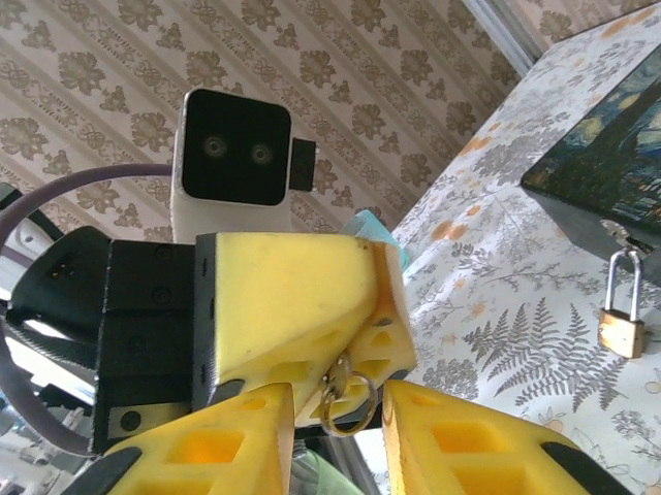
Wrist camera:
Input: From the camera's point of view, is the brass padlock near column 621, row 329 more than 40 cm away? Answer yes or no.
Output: No.
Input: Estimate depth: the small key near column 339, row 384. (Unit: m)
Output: 0.09 m.
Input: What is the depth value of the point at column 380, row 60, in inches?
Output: 30 in.
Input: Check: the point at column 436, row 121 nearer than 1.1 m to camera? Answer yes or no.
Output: Yes.
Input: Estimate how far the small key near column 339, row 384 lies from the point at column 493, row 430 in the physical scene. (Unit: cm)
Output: 3 cm.
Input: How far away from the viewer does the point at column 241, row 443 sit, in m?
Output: 0.07 m.
